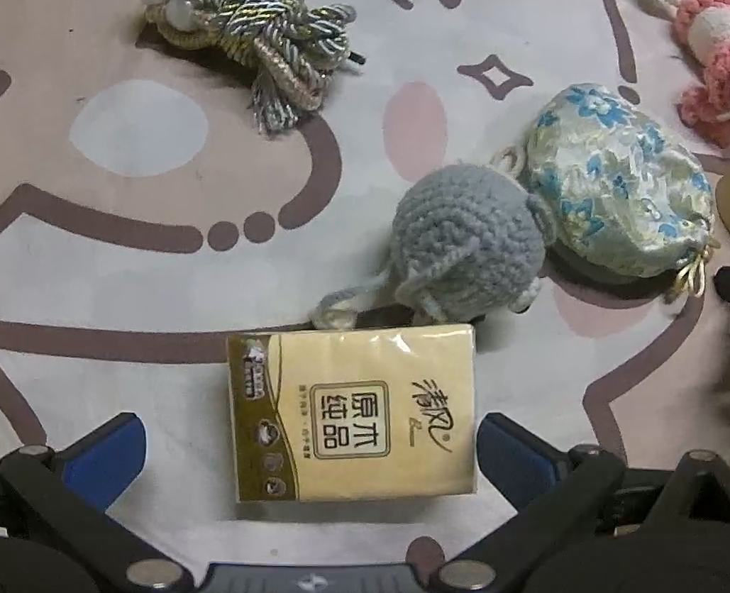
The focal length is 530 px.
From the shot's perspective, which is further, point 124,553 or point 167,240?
point 167,240

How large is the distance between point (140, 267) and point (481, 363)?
0.13 meters

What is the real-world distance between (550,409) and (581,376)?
0.02 m

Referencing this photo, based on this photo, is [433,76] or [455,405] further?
[433,76]

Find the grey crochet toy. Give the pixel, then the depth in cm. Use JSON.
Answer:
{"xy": [462, 247], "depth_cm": 14.9}

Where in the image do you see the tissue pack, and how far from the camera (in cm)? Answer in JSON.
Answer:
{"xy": [352, 414], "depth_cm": 14.3}

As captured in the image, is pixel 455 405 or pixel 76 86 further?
pixel 76 86

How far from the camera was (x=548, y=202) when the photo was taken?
188 millimetres

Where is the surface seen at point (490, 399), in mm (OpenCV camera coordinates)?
(47, 38, 186)

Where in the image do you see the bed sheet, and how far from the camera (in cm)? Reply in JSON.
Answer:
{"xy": [100, 276], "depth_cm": 17.8}

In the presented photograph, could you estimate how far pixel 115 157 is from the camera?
18.7 cm

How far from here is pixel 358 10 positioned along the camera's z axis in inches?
8.65

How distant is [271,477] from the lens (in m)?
0.14

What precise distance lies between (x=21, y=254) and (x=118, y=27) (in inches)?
4.53

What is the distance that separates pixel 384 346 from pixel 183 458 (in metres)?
0.09

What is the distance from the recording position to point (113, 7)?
20.0cm

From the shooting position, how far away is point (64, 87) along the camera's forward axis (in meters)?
0.19

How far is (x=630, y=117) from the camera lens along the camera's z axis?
0.19 metres

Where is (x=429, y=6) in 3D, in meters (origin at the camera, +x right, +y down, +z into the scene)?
(0.035, -0.142, 0.228)

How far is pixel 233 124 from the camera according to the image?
198 millimetres
